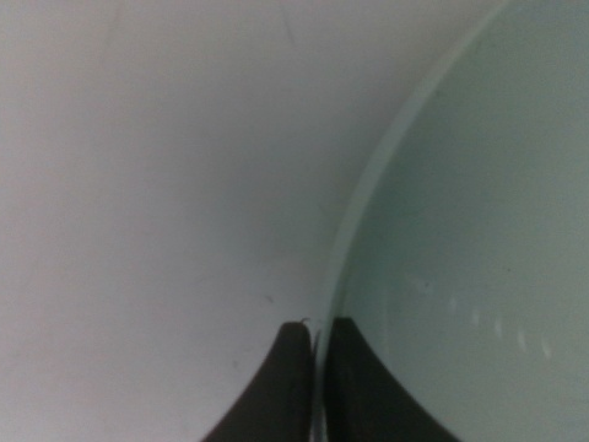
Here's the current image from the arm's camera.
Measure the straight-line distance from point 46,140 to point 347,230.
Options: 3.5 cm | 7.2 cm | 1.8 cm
7.2 cm
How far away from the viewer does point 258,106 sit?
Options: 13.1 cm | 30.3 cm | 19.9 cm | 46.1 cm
13.1 cm
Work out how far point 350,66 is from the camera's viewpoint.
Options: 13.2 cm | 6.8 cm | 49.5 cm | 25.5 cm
13.2 cm
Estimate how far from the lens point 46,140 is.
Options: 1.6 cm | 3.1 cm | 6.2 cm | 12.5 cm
12.5 cm
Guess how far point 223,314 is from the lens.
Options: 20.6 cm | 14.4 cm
14.4 cm
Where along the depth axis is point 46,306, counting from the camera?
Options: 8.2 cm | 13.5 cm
13.5 cm
